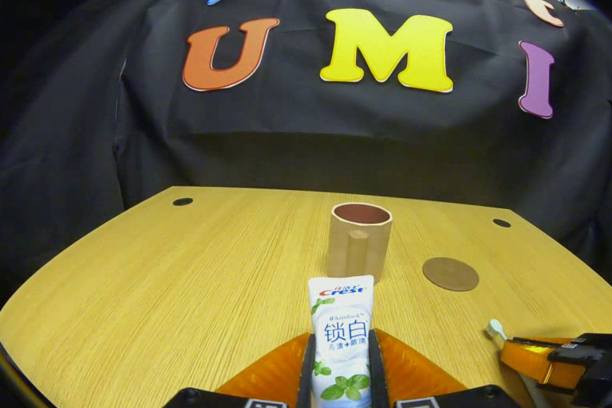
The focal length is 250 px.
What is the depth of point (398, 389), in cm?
8.6
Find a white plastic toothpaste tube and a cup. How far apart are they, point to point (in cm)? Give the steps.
White plastic toothpaste tube: at (340, 293), depth ≈ 14.4 cm
Cup: at (362, 258), depth ≈ 25.0 cm
Gap in the image plane ≈ 2.4 cm
Depth gap = 25.0 - 14.4 = 10.6 cm
Straight-line distance = sqrt(gap in the image plane^2 + depth gap^2) = sqrt(2.4^2 + 10.6^2) = 10.9 cm
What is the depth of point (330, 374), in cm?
10.8
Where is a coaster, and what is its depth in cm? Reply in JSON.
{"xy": [450, 273], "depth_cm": 33.0}
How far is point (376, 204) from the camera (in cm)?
58.5
